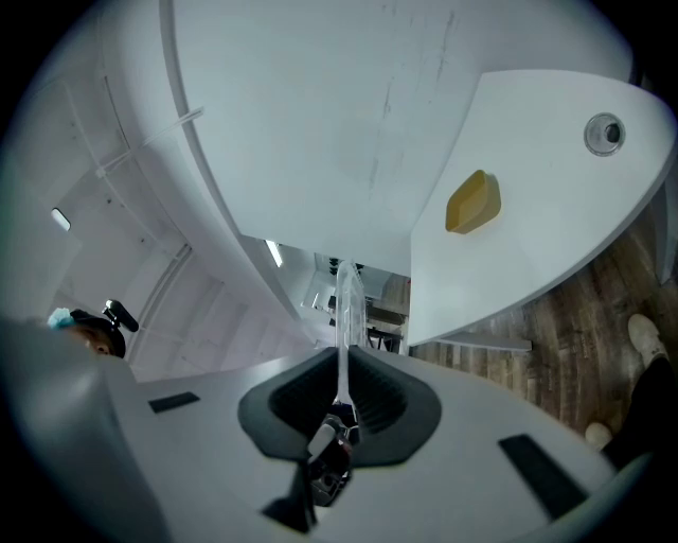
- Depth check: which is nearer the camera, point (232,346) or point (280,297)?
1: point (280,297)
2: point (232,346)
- 1
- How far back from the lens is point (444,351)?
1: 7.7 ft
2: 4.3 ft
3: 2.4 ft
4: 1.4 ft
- 2
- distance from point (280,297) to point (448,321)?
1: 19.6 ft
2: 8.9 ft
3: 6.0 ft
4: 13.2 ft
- 2
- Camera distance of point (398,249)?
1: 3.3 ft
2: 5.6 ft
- 1
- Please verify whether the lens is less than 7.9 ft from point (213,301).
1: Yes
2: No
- 2
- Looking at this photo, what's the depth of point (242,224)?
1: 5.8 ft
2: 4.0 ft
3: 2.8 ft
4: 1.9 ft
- 2
